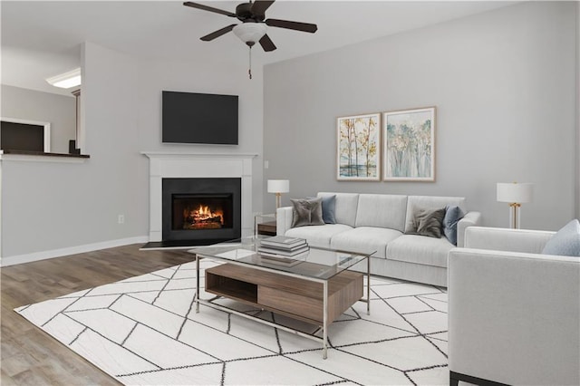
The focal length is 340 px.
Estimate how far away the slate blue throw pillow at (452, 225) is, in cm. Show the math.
Opposite edges: (458, 206), (448, 241)
Actual span ≈ 35.0 cm
Span in the image = √((458 - 448)² + (241 - 206)²) = 36 px
Depth = focal length × actual span / span in the image = 340 × 35.0 / 36 = 330.6 cm
